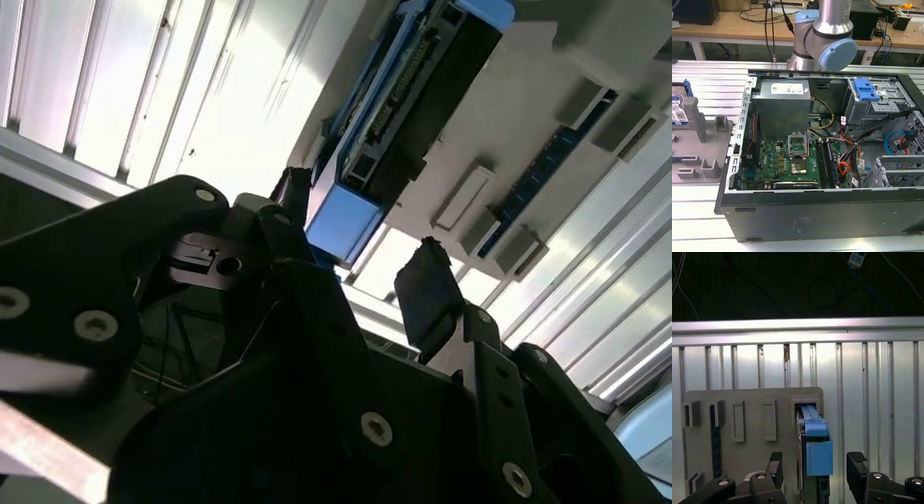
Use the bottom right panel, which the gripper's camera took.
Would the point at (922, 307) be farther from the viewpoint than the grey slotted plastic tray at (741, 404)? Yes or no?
yes

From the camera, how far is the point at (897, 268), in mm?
1133 mm

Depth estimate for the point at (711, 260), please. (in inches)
44.8 in

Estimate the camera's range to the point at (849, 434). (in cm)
31.8 cm

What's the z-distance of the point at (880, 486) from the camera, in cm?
9.7 cm

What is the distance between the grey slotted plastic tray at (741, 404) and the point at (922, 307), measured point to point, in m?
1.223 m

